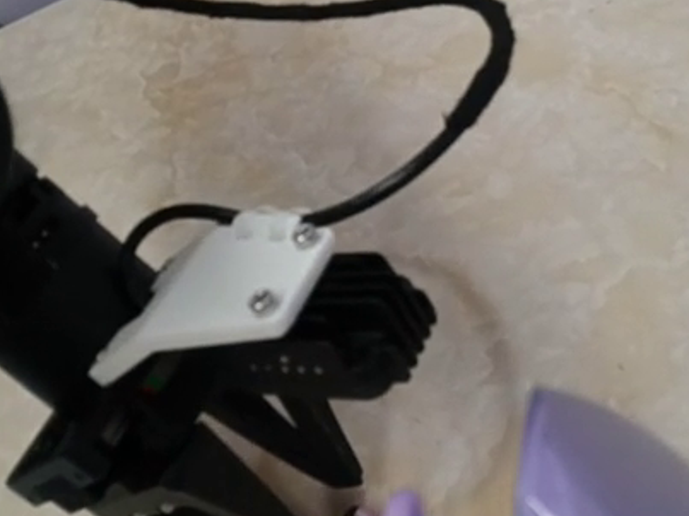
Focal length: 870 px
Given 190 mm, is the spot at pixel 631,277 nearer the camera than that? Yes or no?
No
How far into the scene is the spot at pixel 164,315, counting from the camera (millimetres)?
228 mm
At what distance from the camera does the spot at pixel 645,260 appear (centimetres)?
36.0 cm
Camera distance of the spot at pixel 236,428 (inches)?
12.1 in
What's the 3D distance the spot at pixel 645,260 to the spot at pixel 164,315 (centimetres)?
22.0 cm
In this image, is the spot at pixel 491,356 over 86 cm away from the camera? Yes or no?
No
